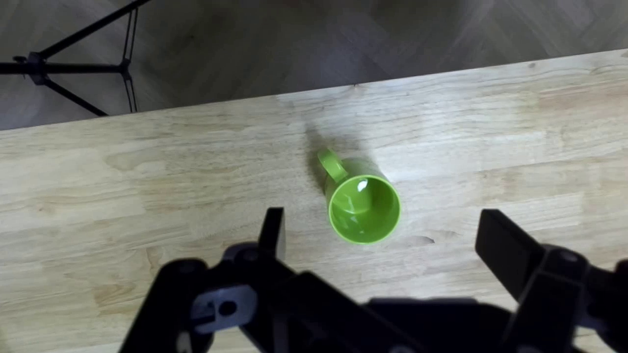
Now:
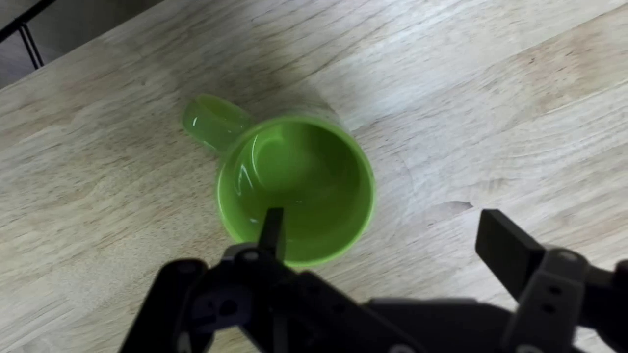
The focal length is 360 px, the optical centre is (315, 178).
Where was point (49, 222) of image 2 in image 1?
[201, 180]
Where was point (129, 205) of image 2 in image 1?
[250, 184]
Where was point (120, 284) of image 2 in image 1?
[224, 228]
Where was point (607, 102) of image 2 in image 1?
[515, 208]
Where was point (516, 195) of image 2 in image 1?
[458, 243]
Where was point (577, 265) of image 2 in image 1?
on the gripper
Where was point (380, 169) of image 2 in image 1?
hidden
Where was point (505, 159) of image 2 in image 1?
[458, 222]
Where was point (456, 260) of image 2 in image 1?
[416, 270]
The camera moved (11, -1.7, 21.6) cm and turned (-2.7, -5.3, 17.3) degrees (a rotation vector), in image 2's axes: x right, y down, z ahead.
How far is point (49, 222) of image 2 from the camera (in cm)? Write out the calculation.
Match in image 1: (201, 180)
Lens distortion: small
Corrected for the turn = (201, 180) rotated by (2.7, 5.3, -17.3) degrees = (239, 191)
Disparity in x = 239 − 49 = 190 px
Pixels from centre = 239 − 315 = -76 px
Depth = (focal length × move right − pixels from centre × move ahead) ÷ disparity = (360 × 11 − (-76) × 21.6) ÷ 190 = (3960 − (-1641.6)) ÷ 190 = 5601.6 ÷ 190 = 29.5 cm
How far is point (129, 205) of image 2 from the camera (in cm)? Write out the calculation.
Match in image 1: (250, 184)
Lens distortion: small
Corrected for the turn = (250, 184) rotated by (2.7, 5.3, -17.3) degrees = (286, 181)
Disparity in x = 286 − 129 = 157 px
Pixels from centre = 286 − 315 = -29 px
Depth = (focal length × move right − pixels from centre × move ahead) ÷ disparity = (360 × 11 − (-29) × 21.6) ÷ 157 = (3960 − (-626.4)) ÷ 157 = 4586.4 ÷ 157 = 29.2 cm
